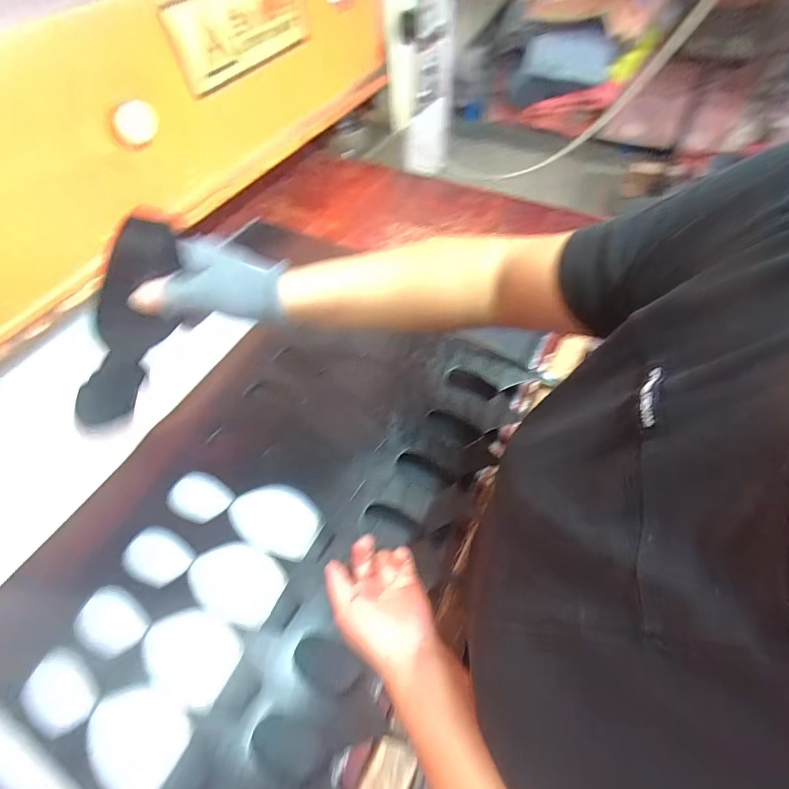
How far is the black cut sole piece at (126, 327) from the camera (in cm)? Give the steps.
Endpoints: (151, 219), (108, 425)
Actual size ≈ 17.1 cm
Size in pixels = √((151 − 108)² + (425 − 219)²) = 210 px
Focal length ≈ 410 px
Distance = focal length × actual size ÷ size in pixels = 410 × 17.1 ÷ 210 = 33.4 cm
